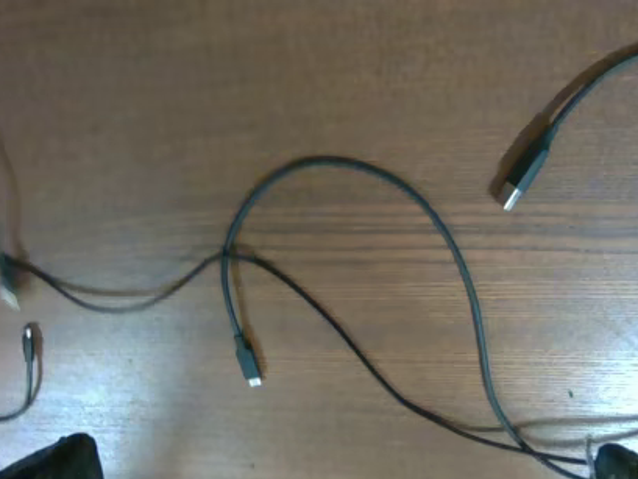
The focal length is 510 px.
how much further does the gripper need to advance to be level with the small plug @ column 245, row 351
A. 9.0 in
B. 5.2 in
A
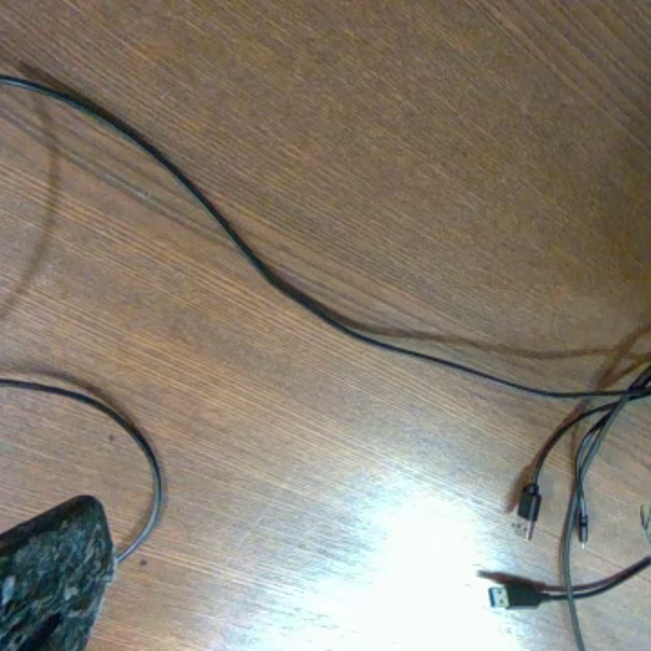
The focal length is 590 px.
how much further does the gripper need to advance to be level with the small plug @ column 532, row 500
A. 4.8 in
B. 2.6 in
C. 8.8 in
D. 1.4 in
C
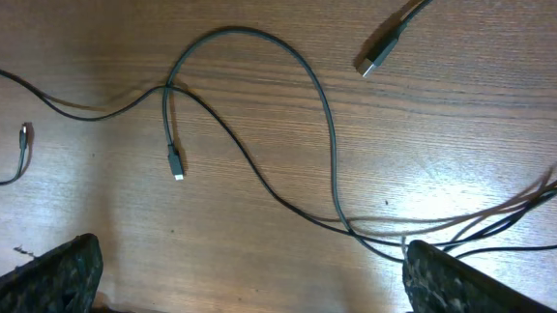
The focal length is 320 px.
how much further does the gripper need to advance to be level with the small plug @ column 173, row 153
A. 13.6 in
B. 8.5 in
B
